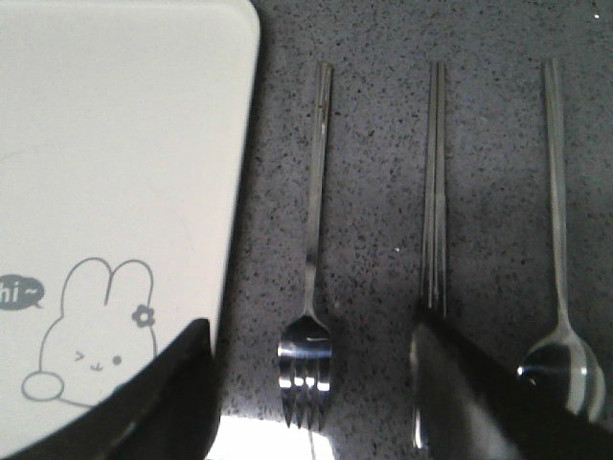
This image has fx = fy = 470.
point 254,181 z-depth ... 251 millimeters
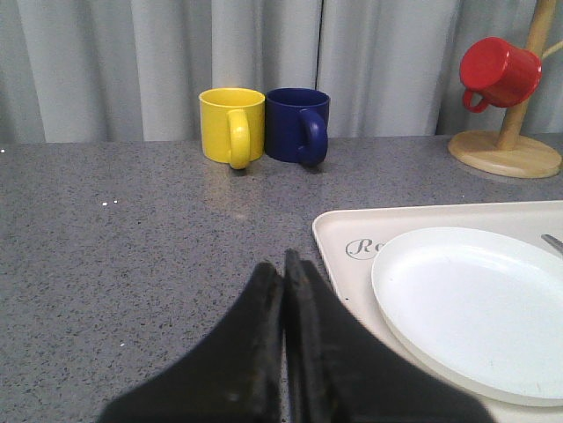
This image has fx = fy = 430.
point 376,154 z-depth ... 628 millimeters
